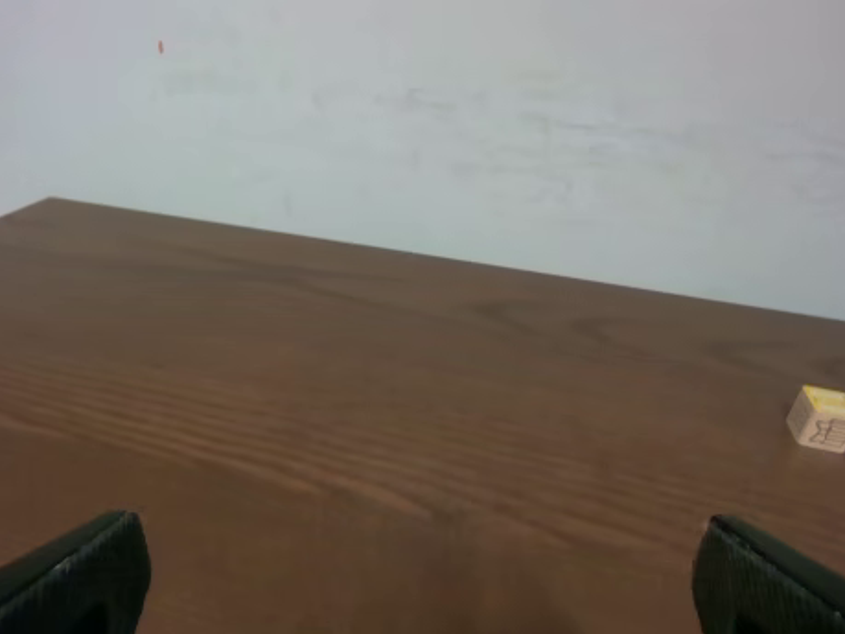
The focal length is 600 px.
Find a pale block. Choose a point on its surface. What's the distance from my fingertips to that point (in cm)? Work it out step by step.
Where the fingertips would meet: at (410, 545), depth: about 9.5 cm
Pale block: at (823, 415), depth: about 38.5 cm
Forward = object depth - fingertip depth = 38.5 - 9.5 = 29.0 cm
Right of the fingertips: about 26.6 cm
Down from the fingertips: about 2.0 cm
Distance = sqrt(forward^2 + right^2 + down^2) = sqrt(29.0^2 + 26.6^2 + 2.0^2) = 39.4 cm
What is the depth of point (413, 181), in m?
0.609
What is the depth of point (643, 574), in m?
0.299
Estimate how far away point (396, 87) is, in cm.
56.9
